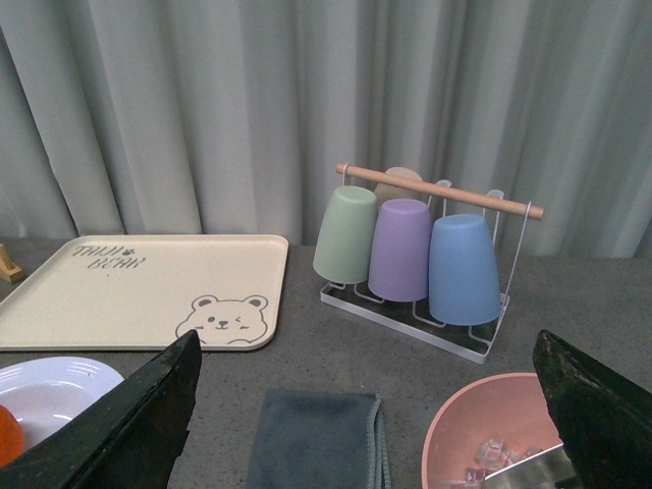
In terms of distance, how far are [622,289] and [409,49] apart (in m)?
0.476

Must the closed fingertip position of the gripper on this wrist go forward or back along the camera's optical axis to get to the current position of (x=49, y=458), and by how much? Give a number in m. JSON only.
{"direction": "back", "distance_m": 0.039}

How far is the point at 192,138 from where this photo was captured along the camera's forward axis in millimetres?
643

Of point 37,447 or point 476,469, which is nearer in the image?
point 37,447

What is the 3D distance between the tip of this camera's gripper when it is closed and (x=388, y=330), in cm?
43.1

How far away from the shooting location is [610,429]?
7.6 centimetres

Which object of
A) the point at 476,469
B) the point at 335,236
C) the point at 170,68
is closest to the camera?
the point at 476,469

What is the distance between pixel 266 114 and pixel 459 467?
50.8cm

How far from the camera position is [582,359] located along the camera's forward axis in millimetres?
85

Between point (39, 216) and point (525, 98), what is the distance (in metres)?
0.824

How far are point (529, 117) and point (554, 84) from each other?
5.6 cm

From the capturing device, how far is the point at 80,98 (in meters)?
0.602

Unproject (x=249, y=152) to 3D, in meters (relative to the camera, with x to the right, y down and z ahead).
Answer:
(-0.119, -0.150, 0.626)

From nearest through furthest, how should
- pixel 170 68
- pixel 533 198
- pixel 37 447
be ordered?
pixel 37 447, pixel 170 68, pixel 533 198

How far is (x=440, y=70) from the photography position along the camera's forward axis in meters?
0.579

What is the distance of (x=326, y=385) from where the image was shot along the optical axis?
1.455ft

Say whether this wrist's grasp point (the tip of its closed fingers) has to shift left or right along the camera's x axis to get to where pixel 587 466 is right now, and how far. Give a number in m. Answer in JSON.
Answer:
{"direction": "right", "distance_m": 0.046}

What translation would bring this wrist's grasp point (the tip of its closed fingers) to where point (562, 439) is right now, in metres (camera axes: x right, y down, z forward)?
(0.045, 0.020, -0.011)

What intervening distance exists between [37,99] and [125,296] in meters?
0.313

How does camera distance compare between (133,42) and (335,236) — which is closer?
(335,236)

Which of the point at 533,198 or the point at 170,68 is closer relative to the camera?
the point at 170,68

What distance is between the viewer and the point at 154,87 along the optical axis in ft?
1.897

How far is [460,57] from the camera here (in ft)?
1.967

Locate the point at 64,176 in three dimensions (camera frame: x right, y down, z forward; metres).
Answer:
(-0.420, -0.116, 0.645)

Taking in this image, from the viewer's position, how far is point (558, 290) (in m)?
0.598

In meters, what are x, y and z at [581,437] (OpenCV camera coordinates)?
(0.053, 0.039, 0.083)

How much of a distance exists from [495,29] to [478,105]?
0.103 m
